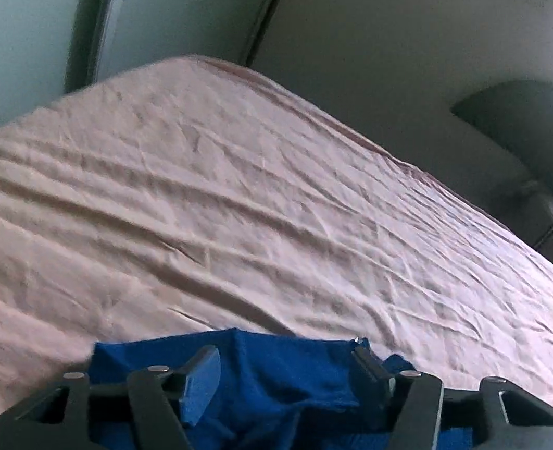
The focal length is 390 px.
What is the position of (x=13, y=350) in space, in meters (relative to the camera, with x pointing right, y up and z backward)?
(-0.138, -0.061, -0.161)

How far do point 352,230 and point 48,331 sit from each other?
0.902 feet

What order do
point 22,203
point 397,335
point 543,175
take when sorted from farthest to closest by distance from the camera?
point 543,175 > point 397,335 > point 22,203

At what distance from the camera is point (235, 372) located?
195 millimetres

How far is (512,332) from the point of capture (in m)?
0.351

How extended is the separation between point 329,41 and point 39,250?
1304 mm

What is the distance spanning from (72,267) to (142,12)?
74.2cm

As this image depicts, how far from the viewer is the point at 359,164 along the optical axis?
1.590 ft

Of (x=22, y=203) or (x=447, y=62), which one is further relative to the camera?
(x=447, y=62)

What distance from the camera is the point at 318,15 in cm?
124.2

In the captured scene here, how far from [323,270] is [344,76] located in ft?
3.883

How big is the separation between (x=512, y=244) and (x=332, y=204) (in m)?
0.342

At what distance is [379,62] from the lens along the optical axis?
1248mm

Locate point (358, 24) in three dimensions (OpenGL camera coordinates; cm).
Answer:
(27.6, 70.6, -121.0)

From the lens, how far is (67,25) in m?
0.592

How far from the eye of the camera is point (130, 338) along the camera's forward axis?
0.198m

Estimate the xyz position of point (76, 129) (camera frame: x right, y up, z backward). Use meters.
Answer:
(-0.182, 0.091, -0.315)

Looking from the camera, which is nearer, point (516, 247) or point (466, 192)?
point (516, 247)

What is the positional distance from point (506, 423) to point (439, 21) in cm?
136.0

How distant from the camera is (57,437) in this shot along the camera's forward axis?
60 mm

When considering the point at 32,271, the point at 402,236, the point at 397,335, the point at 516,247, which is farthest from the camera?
the point at 516,247

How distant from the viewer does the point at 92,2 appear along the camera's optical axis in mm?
611
